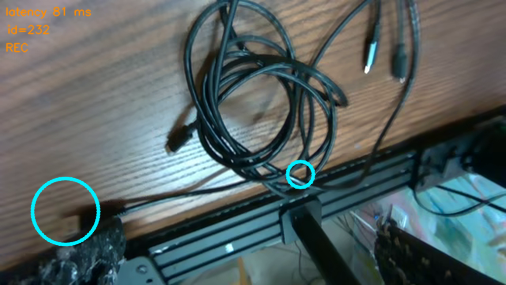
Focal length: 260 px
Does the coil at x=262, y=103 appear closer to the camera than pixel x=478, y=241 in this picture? Yes
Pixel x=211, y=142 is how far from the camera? Looks like 185mm.
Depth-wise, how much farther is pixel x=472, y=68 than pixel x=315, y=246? About 51mm further away.
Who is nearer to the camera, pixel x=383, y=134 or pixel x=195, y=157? pixel x=195, y=157
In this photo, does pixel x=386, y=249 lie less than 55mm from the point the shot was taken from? No
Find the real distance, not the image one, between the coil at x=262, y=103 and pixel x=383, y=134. I get 150mm.
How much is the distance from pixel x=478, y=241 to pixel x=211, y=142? It's about 1289mm.
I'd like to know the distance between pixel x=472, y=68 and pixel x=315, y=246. 261mm
